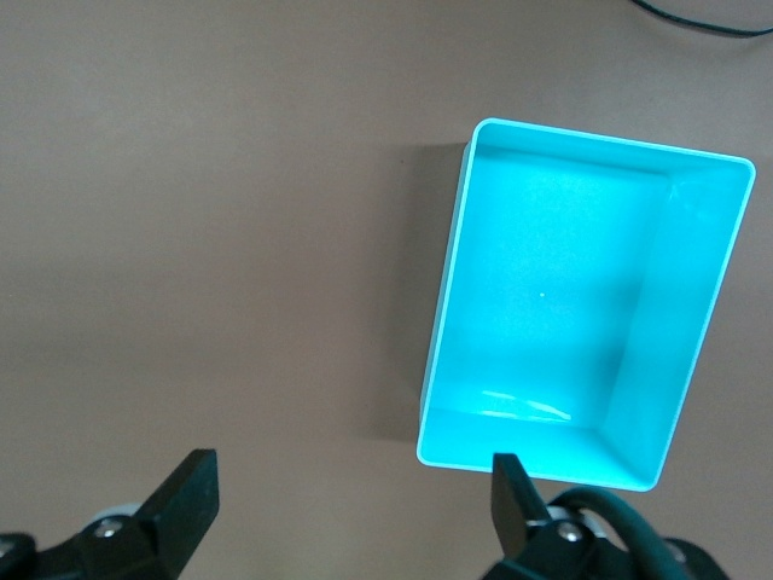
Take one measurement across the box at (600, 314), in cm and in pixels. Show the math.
True size ≈ 25.0 cm
Edges: (441, 286), (706, 333)
Size in pixels = √((706 − 441)² + (333 − 286)²) = 269 px
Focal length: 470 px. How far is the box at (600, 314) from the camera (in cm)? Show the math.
Distance from the camera = focal length × true size / size in pixels = 470 × 25.0 / 269 = 43.7 cm
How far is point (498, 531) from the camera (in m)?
0.137
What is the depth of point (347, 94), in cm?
47.0
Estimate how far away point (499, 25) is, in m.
0.456
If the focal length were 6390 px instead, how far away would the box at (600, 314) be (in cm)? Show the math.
Distance from the camera = focal length × true size / size in pixels = 6390 × 25.0 / 269 = 593.9 cm
